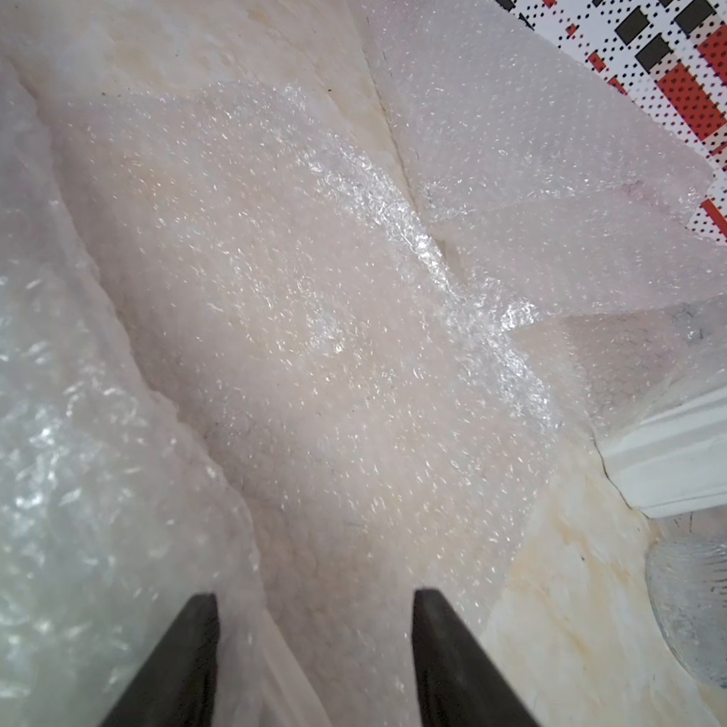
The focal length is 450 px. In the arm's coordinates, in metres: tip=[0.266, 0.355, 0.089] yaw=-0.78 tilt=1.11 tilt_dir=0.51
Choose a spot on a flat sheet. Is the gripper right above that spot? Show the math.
Flat sheet: pixel (287, 330)
Spot straight below the gripper: (199, 652)
Error right in the picture ≈ 0.024 m
Error up in the picture ≈ 0.135 m
Picture right, in the arm's axes = (cos(yaw), sin(yaw)) = (cos(-0.78), sin(-0.78)) = (0.711, -0.703)
Picture up, in the arm's axes = (-sin(yaw), cos(yaw)) = (0.703, 0.711)
Move = error right × picture right + error up × picture up = 0.024 × (0.711, -0.703) + 0.135 × (0.703, 0.711) = (0.112, 0.079) m
New position = tip + move = (0.266, 0.355) + (0.112, 0.079) = (0.378, 0.434) m
Distance to move = √(0.112² + 0.079²) = 0.137 m
Lined up (within 0.02 m)? 0.137 ≥ 0.02, so no
